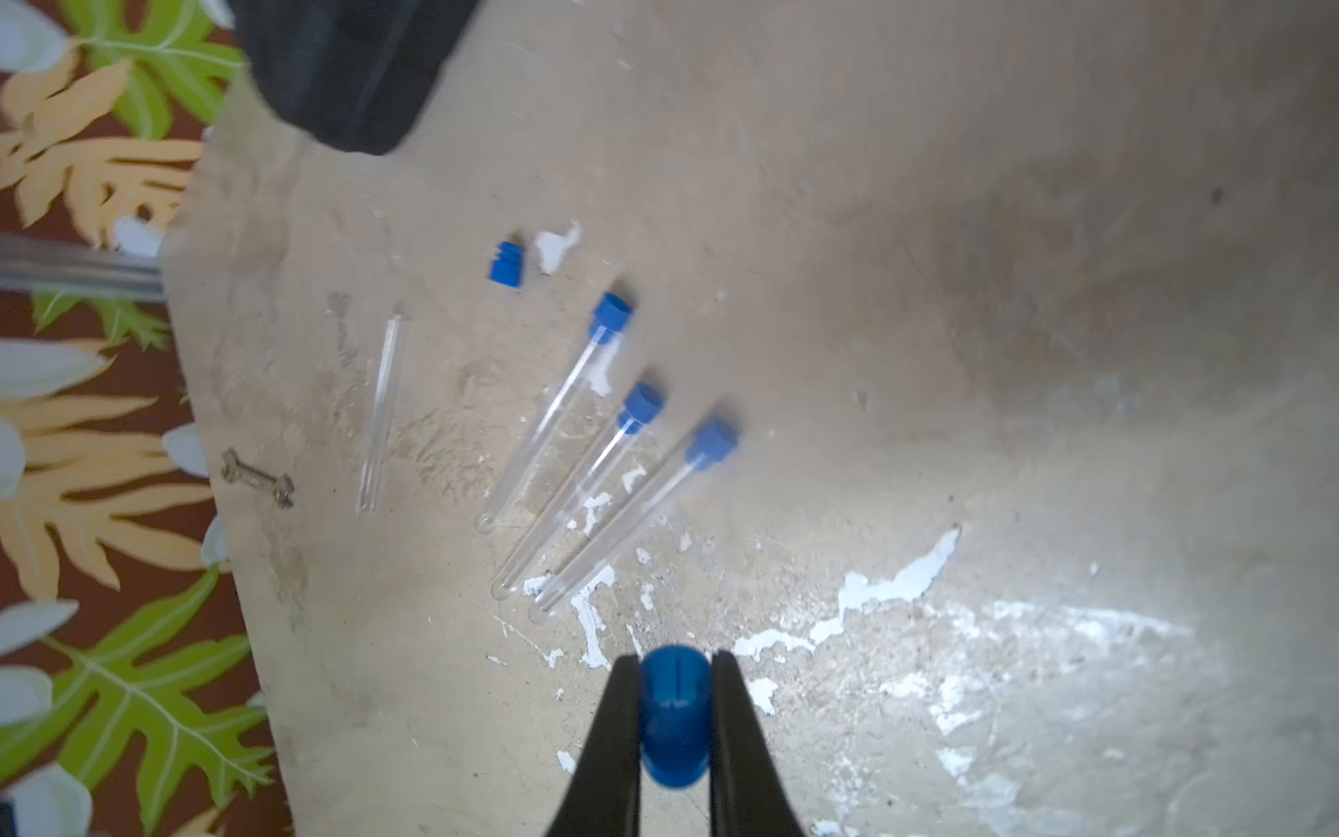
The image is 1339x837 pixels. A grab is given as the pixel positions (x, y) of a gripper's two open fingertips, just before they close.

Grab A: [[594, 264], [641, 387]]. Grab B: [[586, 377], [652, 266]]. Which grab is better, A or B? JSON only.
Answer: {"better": "B", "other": "blocked"}

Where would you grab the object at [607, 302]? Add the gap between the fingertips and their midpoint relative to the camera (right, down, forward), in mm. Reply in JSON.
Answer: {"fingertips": [[594, 297], [637, 349]], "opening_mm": 35, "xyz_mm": [-25, -43, 228]}

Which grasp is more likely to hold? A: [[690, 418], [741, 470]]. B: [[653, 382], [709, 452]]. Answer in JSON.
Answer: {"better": "A", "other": "finger_hits_object"}

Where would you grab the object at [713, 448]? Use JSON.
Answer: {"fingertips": [[685, 410], [741, 479]]}

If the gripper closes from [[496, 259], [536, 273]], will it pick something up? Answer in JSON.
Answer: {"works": true}

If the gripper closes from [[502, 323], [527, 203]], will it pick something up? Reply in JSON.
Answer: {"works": true}

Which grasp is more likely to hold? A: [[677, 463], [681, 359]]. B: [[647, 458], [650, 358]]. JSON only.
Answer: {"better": "B", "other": "slips"}

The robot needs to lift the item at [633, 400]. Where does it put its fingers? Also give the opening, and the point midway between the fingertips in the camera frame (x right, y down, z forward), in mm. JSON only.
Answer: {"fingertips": [[620, 380], [668, 441]], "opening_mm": 37, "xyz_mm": [-11, -3, 224]}

